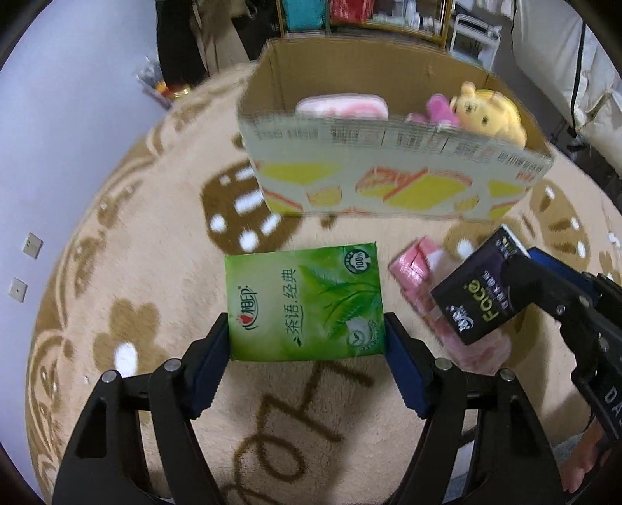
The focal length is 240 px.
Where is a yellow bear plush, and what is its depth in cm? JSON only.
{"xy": [482, 111], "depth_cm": 14.9}
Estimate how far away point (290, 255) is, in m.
0.11
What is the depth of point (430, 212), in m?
0.20
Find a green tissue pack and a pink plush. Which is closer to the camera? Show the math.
Green tissue pack: at (310, 304), depth ~ 10.0 cm
Pink plush: at (439, 111), depth ~ 18.5 cm
Depths: 10.0 < 18.5
Closer: green tissue pack
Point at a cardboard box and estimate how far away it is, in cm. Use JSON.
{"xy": [322, 165], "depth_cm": 14.8}
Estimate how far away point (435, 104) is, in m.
0.19
